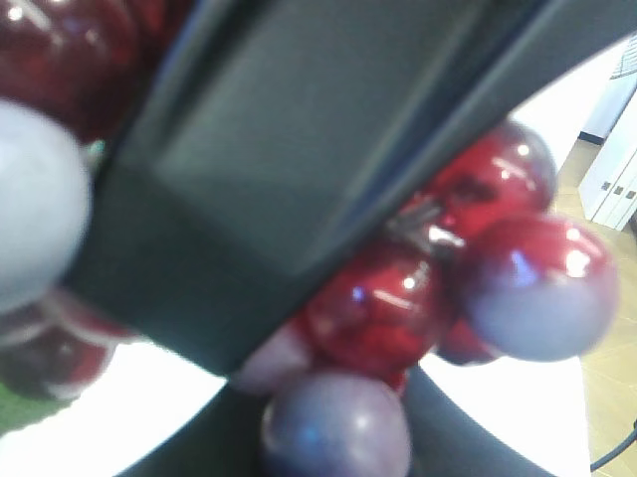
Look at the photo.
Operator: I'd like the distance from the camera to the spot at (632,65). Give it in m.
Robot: The range from the camera to the spot at (632,65) is 3.248 metres.
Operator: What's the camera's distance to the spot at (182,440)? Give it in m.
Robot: From the lens, the spot at (182,440) is about 0.070 metres away.
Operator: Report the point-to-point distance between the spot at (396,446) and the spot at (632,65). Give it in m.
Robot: Measured in 3D, the distance from the spot at (396,446) to the spot at (632,65) is 3.936 metres.
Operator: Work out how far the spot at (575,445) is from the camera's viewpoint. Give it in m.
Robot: Along the camera's viewing axis, the spot at (575,445) is 0.461 metres out.
